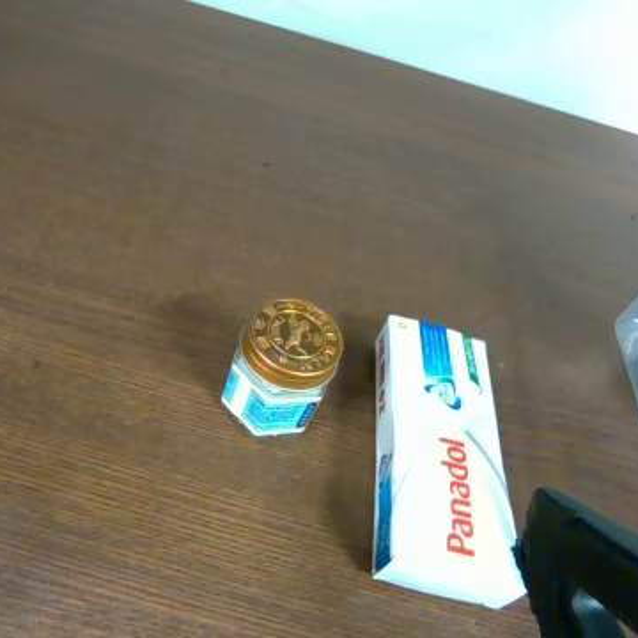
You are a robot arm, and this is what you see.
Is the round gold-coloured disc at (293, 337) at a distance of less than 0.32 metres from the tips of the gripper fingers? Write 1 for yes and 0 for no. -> 1
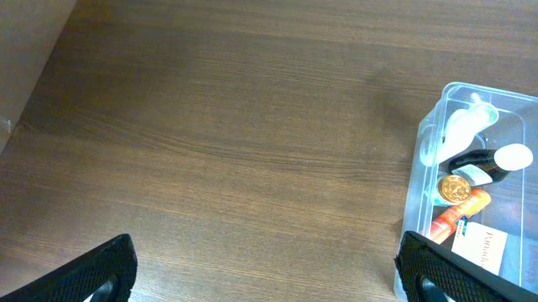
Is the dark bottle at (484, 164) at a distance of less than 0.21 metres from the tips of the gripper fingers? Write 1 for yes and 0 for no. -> 0
